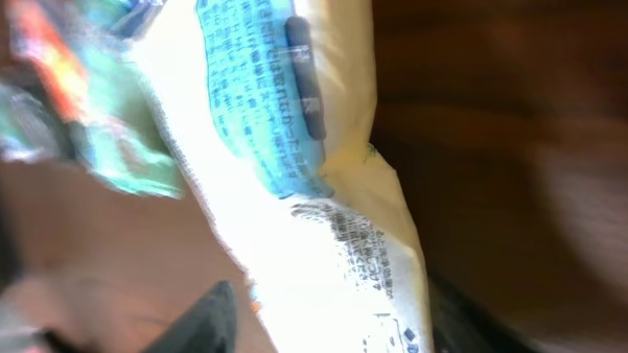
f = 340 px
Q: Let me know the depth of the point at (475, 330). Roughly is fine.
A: 63 millimeters
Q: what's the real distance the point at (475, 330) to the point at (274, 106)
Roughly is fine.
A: 66 millimeters
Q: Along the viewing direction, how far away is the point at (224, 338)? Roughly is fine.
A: 87 millimeters
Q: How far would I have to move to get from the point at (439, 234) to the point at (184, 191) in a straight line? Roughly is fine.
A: 165 millimeters
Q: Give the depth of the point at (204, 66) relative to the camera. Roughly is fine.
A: 93 millimeters
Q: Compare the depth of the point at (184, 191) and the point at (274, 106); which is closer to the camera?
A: the point at (274, 106)
